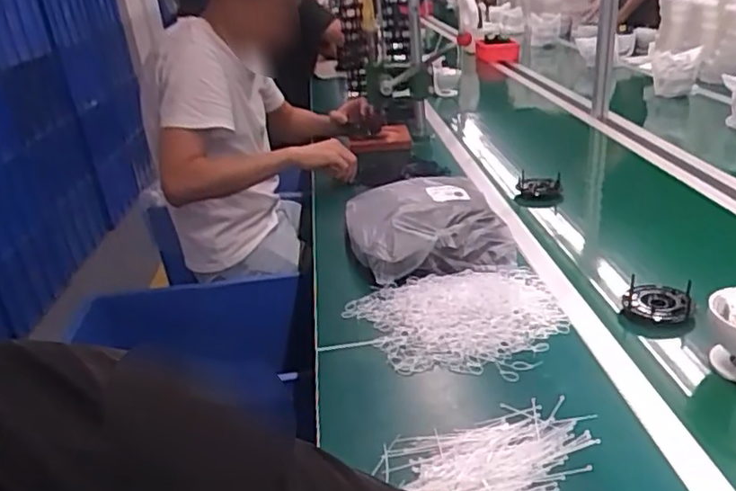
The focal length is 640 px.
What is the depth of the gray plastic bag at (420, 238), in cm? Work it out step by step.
Edge pixels: (350, 247), (505, 224)
True size ~ 27.0 cm
Size in the image = sqrt((505 - 350)**2 + (247 - 224)**2) = 157 px
Depth = focal length * true size / size in the image = 640 * 27.0 / 157 = 110.1 cm
